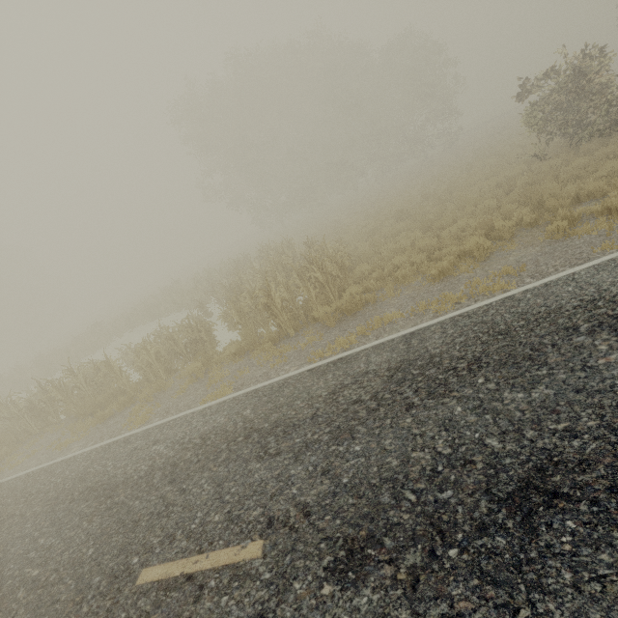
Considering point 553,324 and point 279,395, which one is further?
point 279,395

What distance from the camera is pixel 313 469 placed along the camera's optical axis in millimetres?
4133

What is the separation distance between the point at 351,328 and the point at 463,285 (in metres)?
2.85

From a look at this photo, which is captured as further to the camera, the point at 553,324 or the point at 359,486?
the point at 553,324

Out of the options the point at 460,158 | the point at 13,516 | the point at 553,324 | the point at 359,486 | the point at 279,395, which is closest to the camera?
the point at 359,486

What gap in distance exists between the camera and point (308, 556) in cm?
318

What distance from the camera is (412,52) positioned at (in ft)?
97.0

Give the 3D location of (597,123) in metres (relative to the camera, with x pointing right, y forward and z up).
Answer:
(10.15, 10.88, 6.55)

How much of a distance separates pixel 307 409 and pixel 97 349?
25.4 meters

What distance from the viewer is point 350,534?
319cm

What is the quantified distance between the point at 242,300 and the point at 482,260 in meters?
7.93

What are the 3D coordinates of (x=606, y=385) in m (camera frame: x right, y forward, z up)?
(3.25, 3.37, -0.84)

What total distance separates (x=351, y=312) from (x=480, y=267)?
134 inches

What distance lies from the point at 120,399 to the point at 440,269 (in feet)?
34.5

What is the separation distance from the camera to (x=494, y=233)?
8.66 meters

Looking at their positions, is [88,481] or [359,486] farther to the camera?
[88,481]

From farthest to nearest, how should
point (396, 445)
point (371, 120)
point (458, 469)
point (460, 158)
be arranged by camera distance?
point (371, 120) > point (460, 158) > point (396, 445) > point (458, 469)

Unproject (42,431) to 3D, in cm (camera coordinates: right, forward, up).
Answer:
(-981, 1140, -451)

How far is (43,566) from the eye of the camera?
4805mm

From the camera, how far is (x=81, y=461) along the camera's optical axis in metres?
7.64

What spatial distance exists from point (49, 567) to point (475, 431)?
6.52m

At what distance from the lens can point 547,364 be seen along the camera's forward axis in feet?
13.0

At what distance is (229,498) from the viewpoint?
4.34 m
